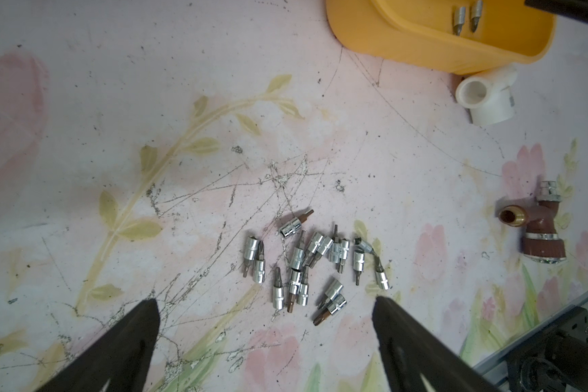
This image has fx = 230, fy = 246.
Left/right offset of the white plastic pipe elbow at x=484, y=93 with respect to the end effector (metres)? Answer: 0.244 m right, more or less.
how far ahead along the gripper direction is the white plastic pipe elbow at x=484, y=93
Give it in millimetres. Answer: Roughly 207 mm ahead of the tips.
